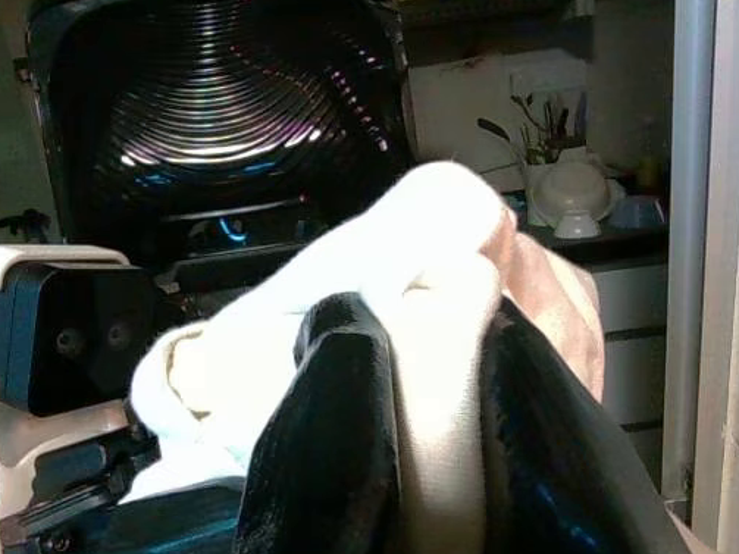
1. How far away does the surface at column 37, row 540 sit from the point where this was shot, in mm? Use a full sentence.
From the lens, the surface at column 37, row 540 is about 139 mm away.
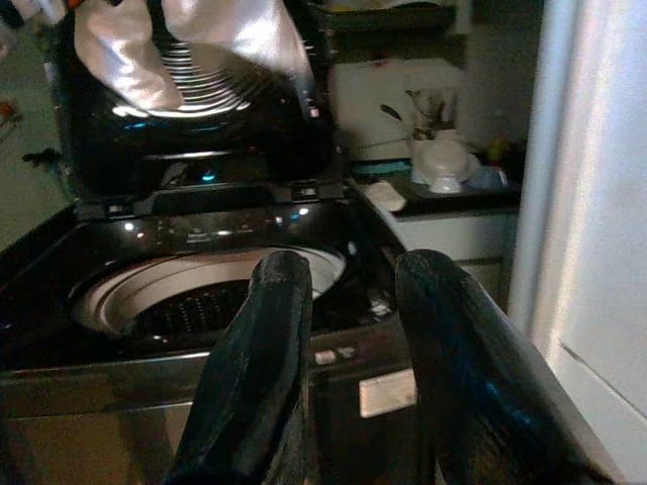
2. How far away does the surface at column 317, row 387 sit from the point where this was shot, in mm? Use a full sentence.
From the lens, the surface at column 317, row 387 is about 412 mm away.
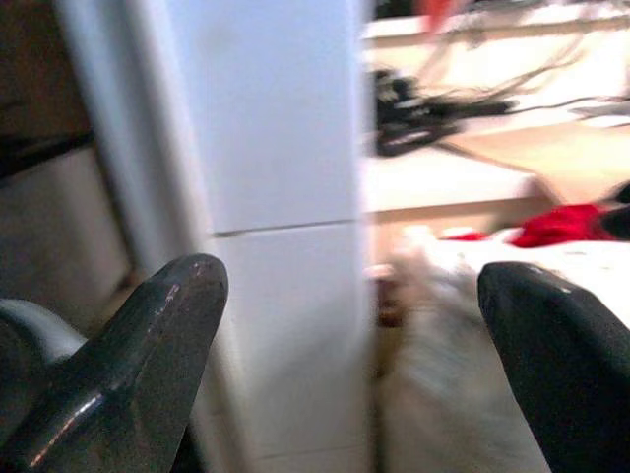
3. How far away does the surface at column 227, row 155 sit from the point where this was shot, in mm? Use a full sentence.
From the lens, the surface at column 227, row 155 is about 280 mm away.
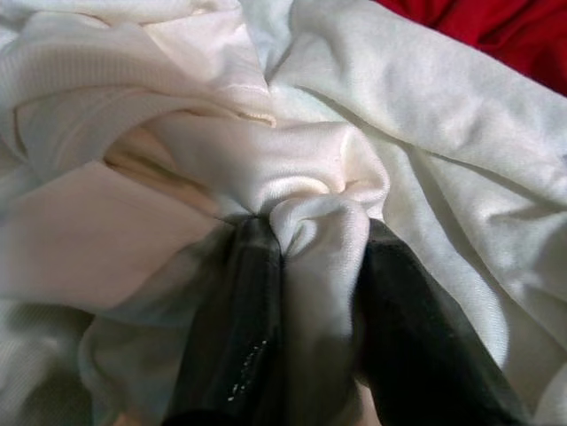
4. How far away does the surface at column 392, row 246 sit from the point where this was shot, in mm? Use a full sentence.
From the lens, the surface at column 392, row 246 is about 72 mm away.
